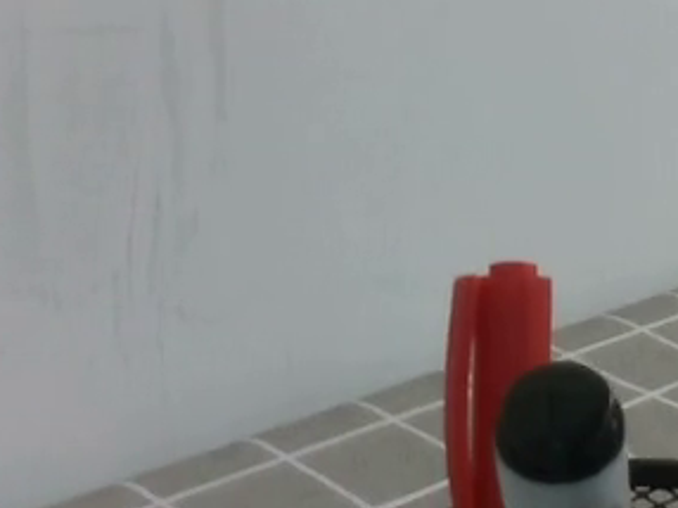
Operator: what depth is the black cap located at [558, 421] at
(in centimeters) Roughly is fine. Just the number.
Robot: 16
